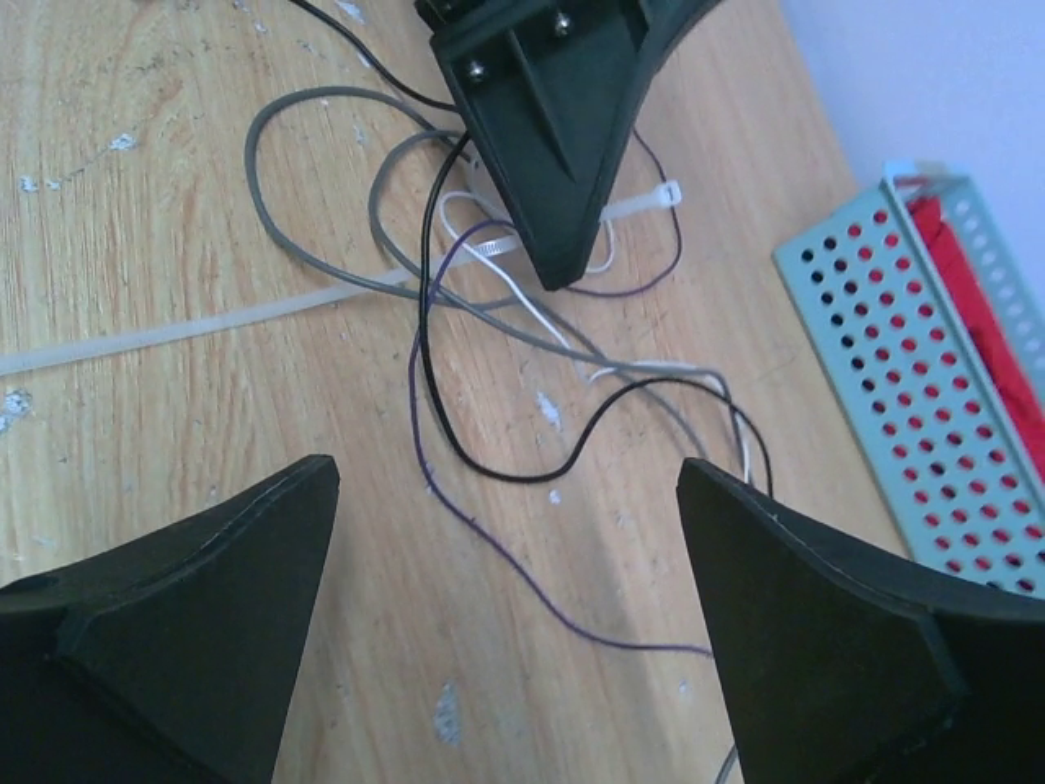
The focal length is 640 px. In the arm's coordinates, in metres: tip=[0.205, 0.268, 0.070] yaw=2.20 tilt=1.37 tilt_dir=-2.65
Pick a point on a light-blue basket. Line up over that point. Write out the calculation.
Light-blue basket: pixel (959, 482)
Where the gripper would land: (385, 532)
Gap right in the picture ~ 0.334 m
Gap up in the picture ~ 0.068 m
Picture right, in the arm's axes = (cos(yaw), sin(yaw)) = (cos(2.20), sin(2.20)) = (-0.589, 0.808)
Picture up, in the arm's axes = (-sin(yaw), cos(yaw)) = (-0.808, -0.589)
Move = gap right * picture right + gap up * picture up = 0.334 * (-0.589, 0.808) + 0.068 * (-0.808, -0.589) = (-0.252, 0.230) m
Target = tip + move = (0.205, 0.268) + (-0.252, 0.230) = (-0.047, 0.498) m
Length of the move = sqrt((-0.252)**2 + 0.230**2) = 0.341 m
Lined up to begin with (within 0.02 m)? 0.341 >= 0.02, so no
